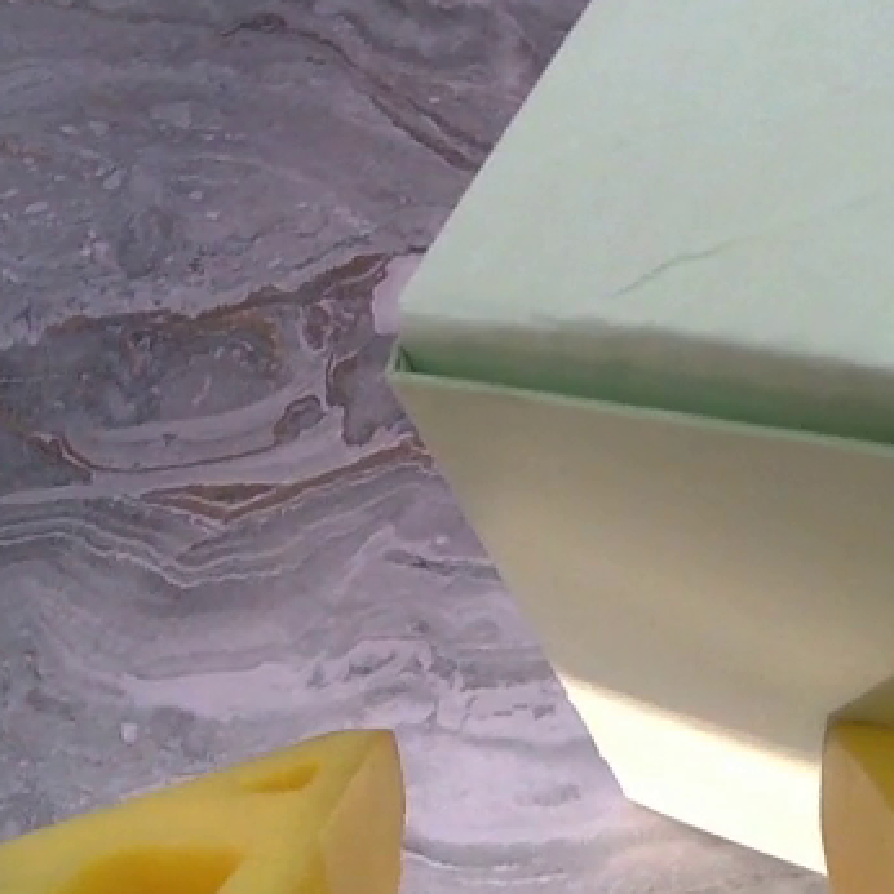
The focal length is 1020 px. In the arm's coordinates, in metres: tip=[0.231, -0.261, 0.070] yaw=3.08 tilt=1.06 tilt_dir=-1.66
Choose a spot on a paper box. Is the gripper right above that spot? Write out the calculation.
Paper box: at (763, 556)
Going straight down, the gripper lands at: (588, 887)
Offset right in the picture ≈ 0.010 m
Offset up in the picture ≈ 0.007 m
Picture right, in the arm's axes = (cos(yaw), sin(yaw)) = (cos(3.08), sin(3.08)) = (-0.998, 0.062)
Picture up, in the arm's axes = (-sin(yaw), cos(yaw)) = (-0.062, -0.998)
Move = offset right × picture right + offset up × picture up = 0.010 × (-0.998, 0.062) + 0.007 × (-0.062, -0.998) = (-0.010, -0.006) m
Goal = tip + move = (0.231, -0.261) + (-0.010, -0.006) = (0.221, -0.267) m
Length of the move = √((-0.010)² + (-0.006)²) = 0.012 m
Lined up (within 0.02 m)? 0.012 < 0.02, so yes
